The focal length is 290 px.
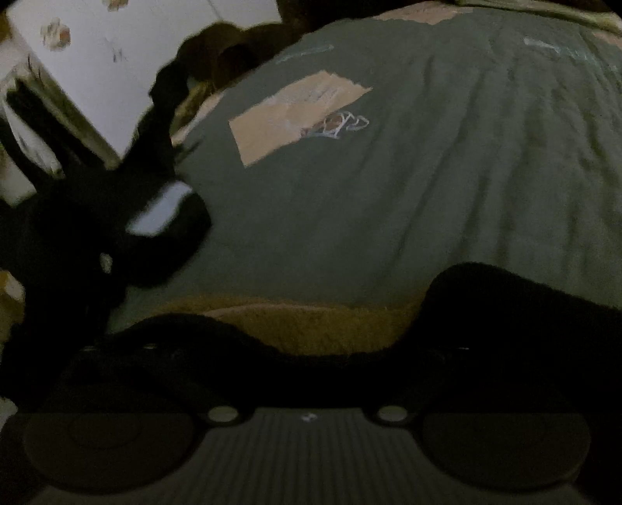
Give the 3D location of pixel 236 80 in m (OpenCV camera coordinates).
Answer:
(-0.174, -0.449, 0.605)

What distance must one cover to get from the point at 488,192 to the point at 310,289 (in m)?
0.131

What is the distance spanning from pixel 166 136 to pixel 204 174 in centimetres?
7.0

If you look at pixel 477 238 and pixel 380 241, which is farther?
pixel 380 241

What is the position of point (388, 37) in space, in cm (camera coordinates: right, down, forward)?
(15.2, -41.4, 40.4)

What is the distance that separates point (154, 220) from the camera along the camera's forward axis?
235 mm

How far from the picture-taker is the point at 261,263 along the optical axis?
0.660ft

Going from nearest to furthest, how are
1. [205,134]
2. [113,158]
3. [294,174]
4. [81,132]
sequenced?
[294,174] → [205,134] → [81,132] → [113,158]

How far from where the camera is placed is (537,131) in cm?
16.2

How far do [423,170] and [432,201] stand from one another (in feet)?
0.107

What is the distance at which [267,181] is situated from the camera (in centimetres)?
26.0

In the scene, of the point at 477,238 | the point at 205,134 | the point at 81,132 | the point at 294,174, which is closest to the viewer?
the point at 477,238

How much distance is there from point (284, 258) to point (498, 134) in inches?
7.71

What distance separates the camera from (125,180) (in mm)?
262

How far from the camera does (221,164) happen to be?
1.079 ft

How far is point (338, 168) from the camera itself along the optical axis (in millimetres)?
229

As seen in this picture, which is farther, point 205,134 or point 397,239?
point 205,134

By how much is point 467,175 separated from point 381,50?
0.349m

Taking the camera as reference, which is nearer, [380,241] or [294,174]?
[380,241]

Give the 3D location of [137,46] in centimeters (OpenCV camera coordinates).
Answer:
(-103.8, -131.3, 116.8)

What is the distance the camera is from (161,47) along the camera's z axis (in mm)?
1286

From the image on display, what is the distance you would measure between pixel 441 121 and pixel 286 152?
154 millimetres

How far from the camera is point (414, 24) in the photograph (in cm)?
41.4
